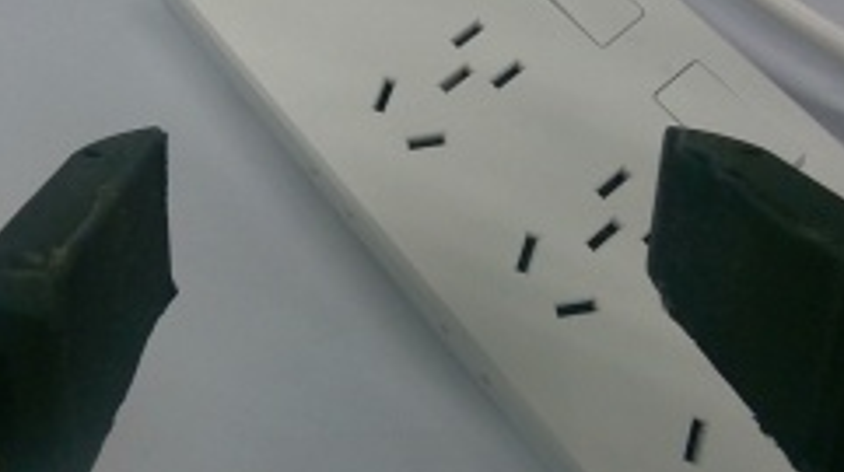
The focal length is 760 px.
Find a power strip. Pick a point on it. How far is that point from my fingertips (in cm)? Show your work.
Where the fingertips would meet: pixel (402, 176), depth ≈ 11.2 cm
Power strip: pixel (471, 61), depth ≈ 16.5 cm
Ahead = object depth - fingertip depth = 16.5 - 11.2 = 5.3 cm
Right of the fingertips ≈ 1.9 cm
Down from the fingertips ≈ -2.2 cm
Distance = √(ahead² + right² + down²) = √(5.3² + 1.9² + (-2.2)²) = 6.0 cm
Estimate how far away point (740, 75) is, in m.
0.160
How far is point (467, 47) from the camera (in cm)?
16.6
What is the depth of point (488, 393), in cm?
15.8
